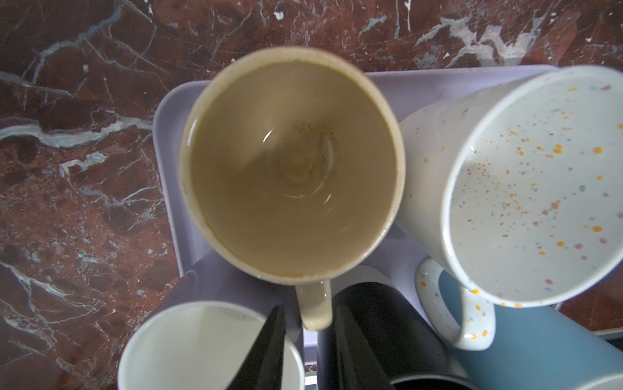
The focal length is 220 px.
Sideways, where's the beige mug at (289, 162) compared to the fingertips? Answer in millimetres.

Left 12mm.

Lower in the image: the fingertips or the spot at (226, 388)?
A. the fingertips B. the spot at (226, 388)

B

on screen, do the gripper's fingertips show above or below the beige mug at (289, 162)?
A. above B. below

B

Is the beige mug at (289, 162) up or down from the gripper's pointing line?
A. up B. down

A

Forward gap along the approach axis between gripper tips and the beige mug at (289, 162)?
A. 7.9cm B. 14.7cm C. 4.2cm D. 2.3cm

A

